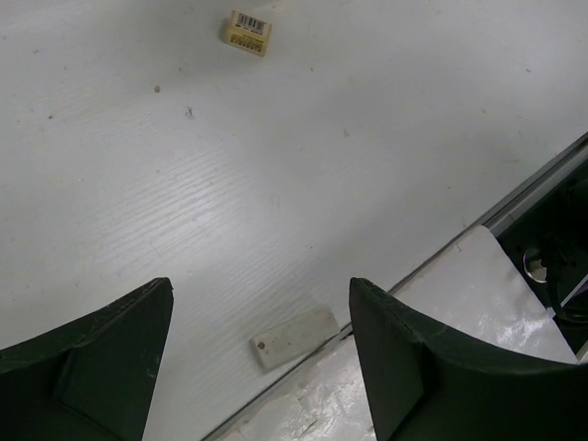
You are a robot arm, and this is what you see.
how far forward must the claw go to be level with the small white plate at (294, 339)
23 mm

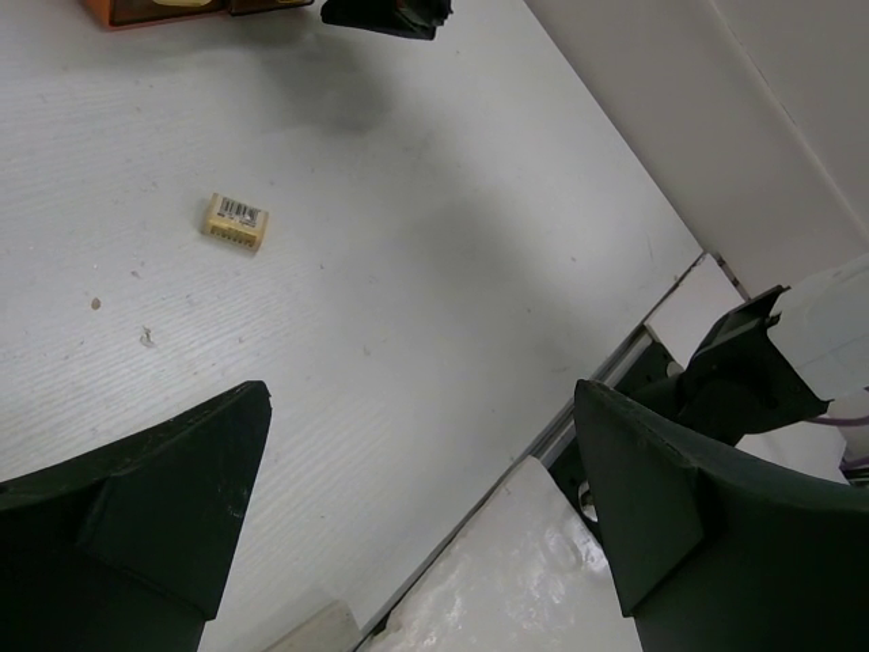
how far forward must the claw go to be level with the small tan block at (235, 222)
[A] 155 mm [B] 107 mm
A

